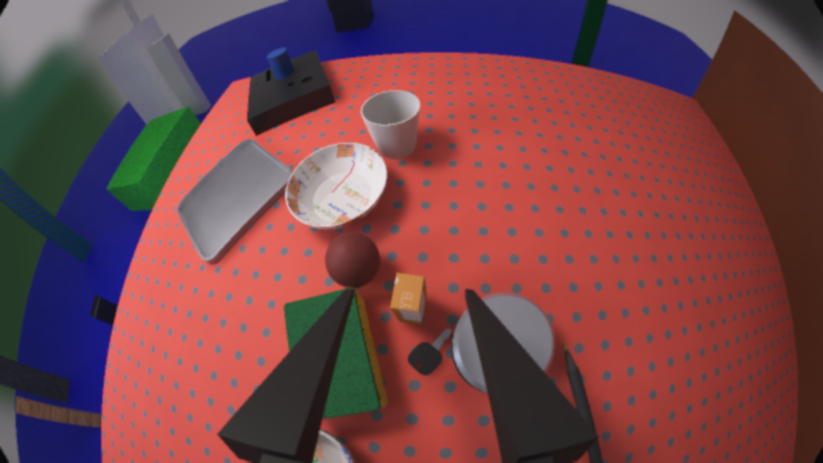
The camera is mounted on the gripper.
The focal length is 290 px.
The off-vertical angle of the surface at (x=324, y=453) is 90°.
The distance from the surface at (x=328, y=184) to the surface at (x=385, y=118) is 111 mm.
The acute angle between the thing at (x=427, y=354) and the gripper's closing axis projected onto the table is 48°.
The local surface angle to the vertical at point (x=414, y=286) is 89°.
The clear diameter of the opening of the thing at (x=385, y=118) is 65 mm.
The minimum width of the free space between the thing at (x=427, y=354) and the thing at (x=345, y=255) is 70 mm.
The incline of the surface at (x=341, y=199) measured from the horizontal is 0°.
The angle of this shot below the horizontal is 61°.
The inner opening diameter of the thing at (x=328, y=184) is 112 mm.
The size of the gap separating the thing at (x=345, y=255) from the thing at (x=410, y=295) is 25 mm.
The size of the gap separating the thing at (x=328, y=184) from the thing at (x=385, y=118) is 13 mm.
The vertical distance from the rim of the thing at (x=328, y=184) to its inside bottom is 30 mm.
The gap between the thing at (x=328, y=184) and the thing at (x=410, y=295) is 78 mm.
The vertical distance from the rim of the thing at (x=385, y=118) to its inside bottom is 59 mm.
